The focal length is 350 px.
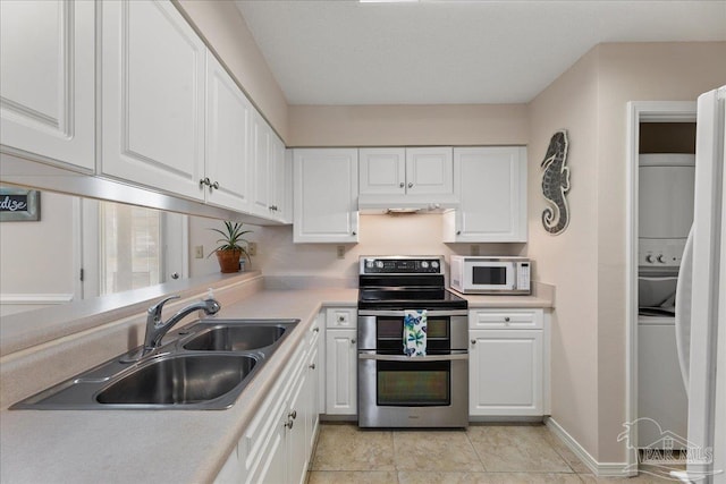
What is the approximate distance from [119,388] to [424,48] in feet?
7.20

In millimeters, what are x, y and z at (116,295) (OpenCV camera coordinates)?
(-1151, 249, 1644)

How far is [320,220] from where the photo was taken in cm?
295

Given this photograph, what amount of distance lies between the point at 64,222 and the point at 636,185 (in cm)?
378

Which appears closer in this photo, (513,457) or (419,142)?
(513,457)

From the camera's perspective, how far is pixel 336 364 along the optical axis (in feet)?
8.39

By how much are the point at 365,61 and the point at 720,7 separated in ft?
6.06

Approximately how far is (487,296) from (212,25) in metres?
2.46

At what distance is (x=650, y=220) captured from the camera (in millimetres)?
2158

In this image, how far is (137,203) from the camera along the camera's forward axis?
1278 mm

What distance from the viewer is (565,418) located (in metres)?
2.38

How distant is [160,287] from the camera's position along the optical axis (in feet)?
6.35

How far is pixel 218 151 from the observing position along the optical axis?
5.10ft

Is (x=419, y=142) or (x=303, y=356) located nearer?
(x=303, y=356)

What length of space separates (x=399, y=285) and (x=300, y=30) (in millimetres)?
2005

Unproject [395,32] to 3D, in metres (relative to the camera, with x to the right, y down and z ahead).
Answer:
(0.18, -1.16, 1.94)

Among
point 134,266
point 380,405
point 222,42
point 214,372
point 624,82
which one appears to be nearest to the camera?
point 214,372

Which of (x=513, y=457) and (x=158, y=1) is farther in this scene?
(x=513, y=457)

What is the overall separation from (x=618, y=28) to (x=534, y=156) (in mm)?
991

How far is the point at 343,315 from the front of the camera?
2568mm

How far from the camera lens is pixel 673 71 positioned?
6.79ft

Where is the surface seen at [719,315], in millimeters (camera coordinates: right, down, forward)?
(947, 196, 935)

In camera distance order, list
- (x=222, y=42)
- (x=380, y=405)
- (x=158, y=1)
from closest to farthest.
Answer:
1. (x=158, y=1)
2. (x=222, y=42)
3. (x=380, y=405)
